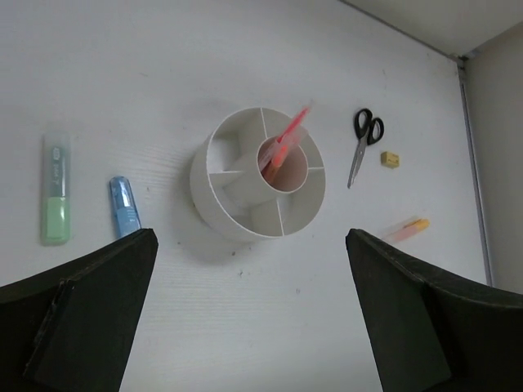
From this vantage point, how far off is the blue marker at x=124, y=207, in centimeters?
Roughly 34.3 centimeters
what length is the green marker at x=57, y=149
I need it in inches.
Roughly 4.6 inches
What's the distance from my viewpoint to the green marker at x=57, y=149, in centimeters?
Roughly 32.8 centimeters
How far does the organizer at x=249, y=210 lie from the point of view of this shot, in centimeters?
Roughly 39.1 centimeters
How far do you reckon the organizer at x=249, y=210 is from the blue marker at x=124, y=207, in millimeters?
Roughly 141 millimeters
